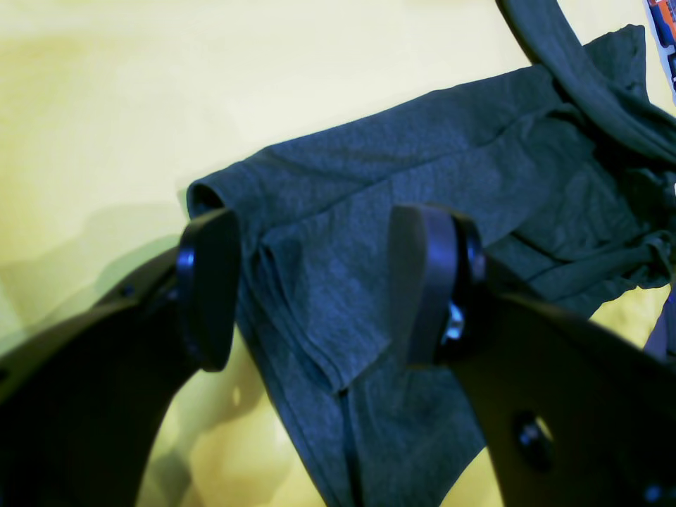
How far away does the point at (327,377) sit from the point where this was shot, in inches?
About 5.9in from the camera.
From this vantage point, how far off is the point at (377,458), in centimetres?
Estimated at 17.4cm.
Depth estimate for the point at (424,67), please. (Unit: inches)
It's about 9.0in away.
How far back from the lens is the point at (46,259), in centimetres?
It's 11.4cm away.
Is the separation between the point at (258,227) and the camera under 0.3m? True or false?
true
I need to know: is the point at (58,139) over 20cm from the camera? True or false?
false
